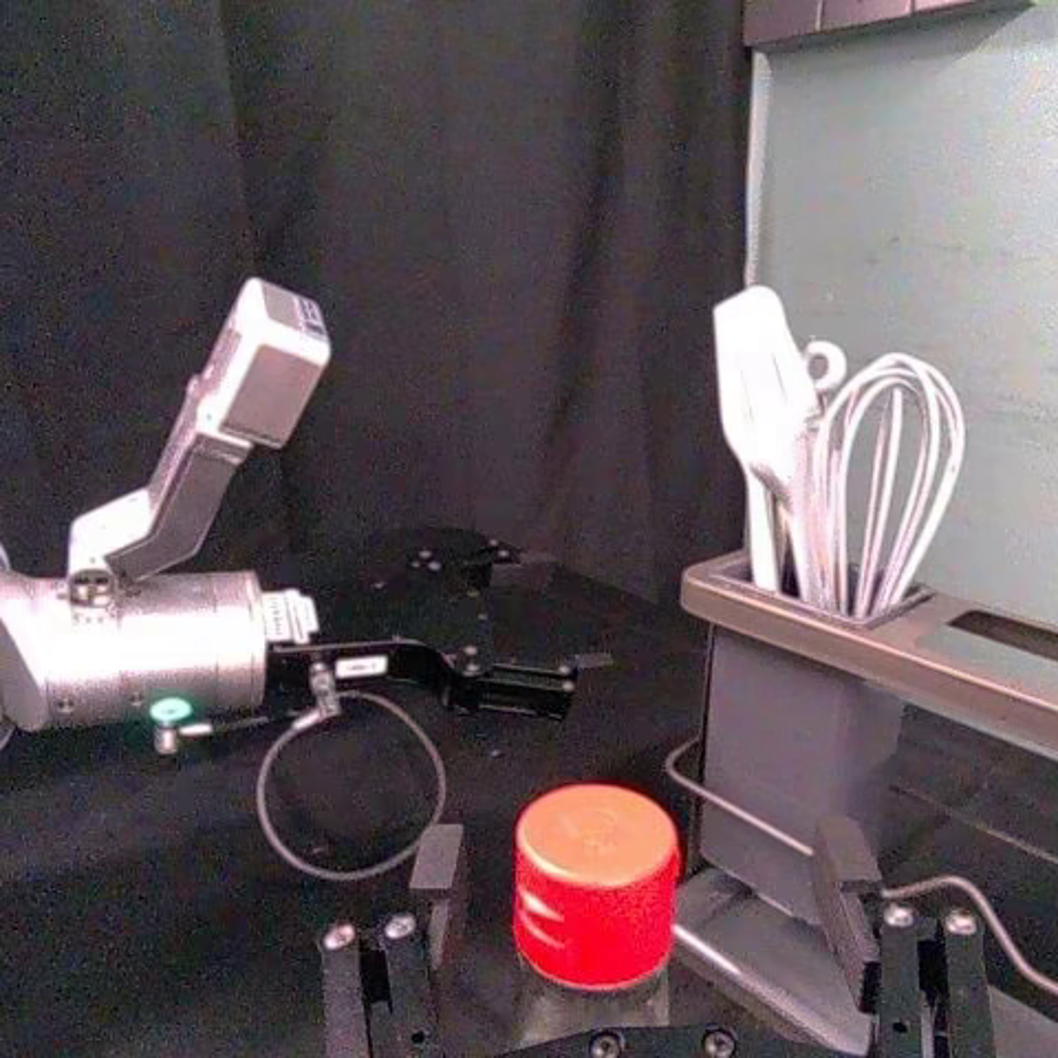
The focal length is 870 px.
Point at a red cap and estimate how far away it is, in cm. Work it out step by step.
Position in the image: (598, 884)
Edges: (593, 993), (599, 783)
Span in pixels = sqrt((599 - 593)**2 + (993 - 783)**2) = 210 px
Actual span ~ 3.6 cm
Depth = focal length * actual span / span in pixels = 870 * 3.6 / 210 = 14.9 cm
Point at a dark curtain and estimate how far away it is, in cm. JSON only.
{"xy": [474, 265], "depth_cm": 81.8}
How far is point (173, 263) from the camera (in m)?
0.677
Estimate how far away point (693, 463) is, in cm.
94.8
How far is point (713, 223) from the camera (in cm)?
88.1
